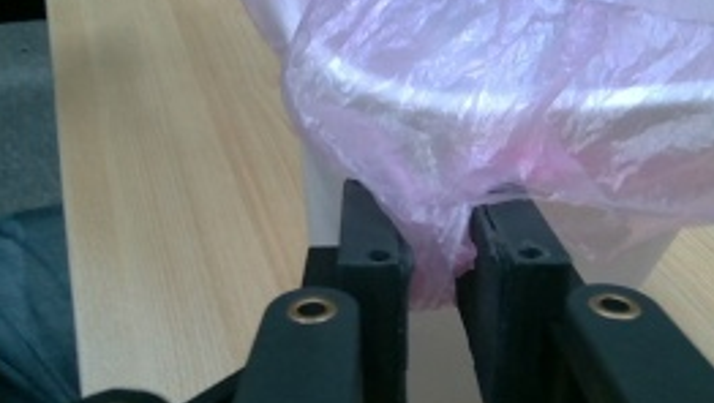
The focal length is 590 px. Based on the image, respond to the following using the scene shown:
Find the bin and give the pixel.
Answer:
(442, 358)

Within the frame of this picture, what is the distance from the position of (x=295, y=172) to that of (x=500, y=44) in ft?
0.741

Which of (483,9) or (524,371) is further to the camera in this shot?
(483,9)

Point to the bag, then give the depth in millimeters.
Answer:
(538, 80), 89 millimeters

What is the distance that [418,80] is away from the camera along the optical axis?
90 millimetres

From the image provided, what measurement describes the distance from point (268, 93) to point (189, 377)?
0.185 metres

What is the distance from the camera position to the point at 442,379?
197mm

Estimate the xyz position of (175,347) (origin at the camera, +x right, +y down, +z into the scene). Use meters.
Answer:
(-0.072, 0.058, 0.242)

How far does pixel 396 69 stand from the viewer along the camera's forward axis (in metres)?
0.092

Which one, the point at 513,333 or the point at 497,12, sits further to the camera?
the point at 497,12

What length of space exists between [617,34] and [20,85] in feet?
5.109

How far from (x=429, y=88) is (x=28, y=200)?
1232mm

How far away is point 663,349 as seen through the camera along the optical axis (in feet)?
0.202

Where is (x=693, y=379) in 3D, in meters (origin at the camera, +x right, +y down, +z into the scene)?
(0.033, 0.017, 0.057)

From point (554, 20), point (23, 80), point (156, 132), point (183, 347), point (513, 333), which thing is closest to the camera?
point (513, 333)

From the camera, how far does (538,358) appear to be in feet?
0.255

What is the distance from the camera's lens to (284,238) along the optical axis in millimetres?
283

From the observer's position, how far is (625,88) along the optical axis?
0.088 m

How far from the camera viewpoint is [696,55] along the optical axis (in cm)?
9.2
